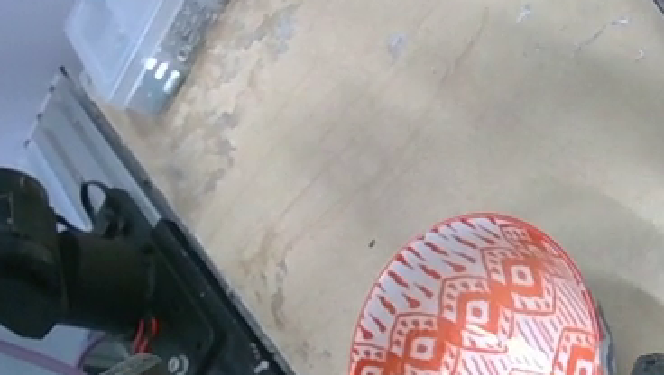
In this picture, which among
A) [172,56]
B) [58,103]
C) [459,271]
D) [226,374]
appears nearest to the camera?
[459,271]

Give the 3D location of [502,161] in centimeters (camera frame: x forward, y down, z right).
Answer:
(36.9, -1.2, 8.1)

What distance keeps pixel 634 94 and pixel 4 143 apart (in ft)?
2.082

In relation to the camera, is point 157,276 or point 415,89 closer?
point 415,89

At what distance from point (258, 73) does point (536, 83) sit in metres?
0.226

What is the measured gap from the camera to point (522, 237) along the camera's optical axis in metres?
0.291

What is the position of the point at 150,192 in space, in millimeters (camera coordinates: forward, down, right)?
(608, 5, -134)

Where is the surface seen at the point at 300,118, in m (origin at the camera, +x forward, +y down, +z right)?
(0.494, -0.041, -0.018)

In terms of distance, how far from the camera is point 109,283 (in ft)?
1.685

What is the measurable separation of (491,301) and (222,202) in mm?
247

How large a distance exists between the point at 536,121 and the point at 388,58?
11.4cm

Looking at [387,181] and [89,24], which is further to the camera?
[89,24]

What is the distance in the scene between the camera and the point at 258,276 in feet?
1.586

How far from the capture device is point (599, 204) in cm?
32.4

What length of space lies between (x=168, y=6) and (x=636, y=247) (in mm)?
388

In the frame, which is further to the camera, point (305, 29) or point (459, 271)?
point (305, 29)

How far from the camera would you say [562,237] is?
0.334 metres

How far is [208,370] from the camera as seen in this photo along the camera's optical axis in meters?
0.489

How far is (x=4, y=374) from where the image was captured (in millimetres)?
711

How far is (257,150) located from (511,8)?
197mm

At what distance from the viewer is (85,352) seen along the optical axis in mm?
596

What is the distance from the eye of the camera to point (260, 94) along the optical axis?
1.747 ft

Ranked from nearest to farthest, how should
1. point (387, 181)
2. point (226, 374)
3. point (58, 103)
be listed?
point (387, 181) < point (226, 374) < point (58, 103)
